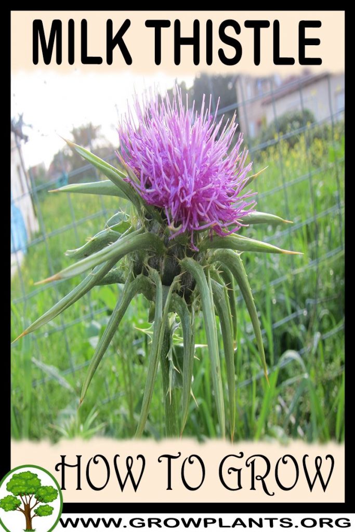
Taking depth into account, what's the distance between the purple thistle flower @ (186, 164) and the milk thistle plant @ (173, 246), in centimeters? About 3.3 cm.
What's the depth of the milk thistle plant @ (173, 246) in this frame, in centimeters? About 28.3 cm.
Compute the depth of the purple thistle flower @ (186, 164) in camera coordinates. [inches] About 10.9 in.
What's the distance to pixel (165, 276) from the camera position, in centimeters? About 28.5 cm.
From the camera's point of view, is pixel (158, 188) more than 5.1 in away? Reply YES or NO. YES.
